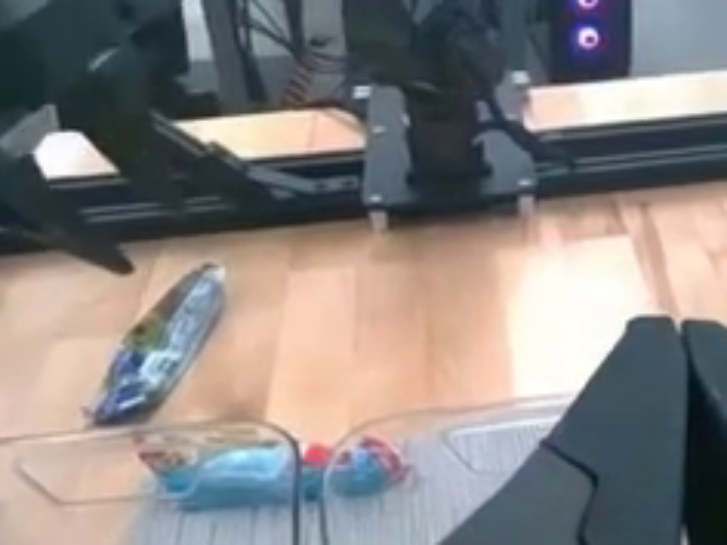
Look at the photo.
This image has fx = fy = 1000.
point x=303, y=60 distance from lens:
261.4 cm
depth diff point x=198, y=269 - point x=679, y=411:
61.7 cm
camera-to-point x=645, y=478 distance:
6.8 cm
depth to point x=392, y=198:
72.5 cm
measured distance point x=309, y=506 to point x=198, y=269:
21.8 cm
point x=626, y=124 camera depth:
77.8 cm
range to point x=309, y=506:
53.2 cm
